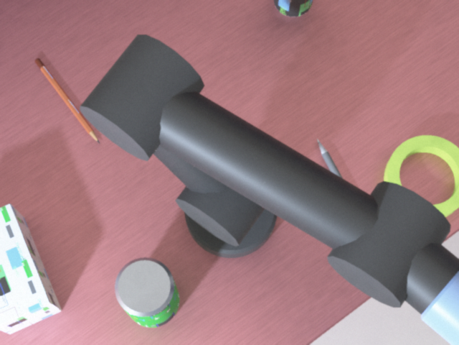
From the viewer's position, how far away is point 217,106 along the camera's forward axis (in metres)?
0.909

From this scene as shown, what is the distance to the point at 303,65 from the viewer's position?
1.191 metres

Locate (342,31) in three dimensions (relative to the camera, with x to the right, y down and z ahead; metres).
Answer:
(0.152, -0.189, 1.204)

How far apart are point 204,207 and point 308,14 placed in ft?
1.223

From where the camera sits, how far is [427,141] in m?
1.137

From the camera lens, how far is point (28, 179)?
1.148m

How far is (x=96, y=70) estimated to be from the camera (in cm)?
118.8

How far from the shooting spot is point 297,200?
88.7 cm

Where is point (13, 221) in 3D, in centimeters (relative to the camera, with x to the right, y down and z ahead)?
(-25.5, 5.8, 105.5)

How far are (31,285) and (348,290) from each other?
38.5 centimetres

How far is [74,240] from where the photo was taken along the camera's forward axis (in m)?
1.126

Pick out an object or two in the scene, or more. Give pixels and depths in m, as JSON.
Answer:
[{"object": "pencil", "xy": [66, 98], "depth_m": 1.169}, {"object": "can", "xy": [147, 292], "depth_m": 0.987}]

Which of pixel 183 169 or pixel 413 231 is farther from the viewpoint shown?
pixel 183 169

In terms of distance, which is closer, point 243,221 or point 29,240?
point 243,221

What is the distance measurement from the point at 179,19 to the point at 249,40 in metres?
0.099

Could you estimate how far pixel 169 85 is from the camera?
0.885 metres

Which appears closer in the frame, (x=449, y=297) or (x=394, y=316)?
(x=449, y=297)

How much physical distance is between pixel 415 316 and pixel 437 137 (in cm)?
77.1
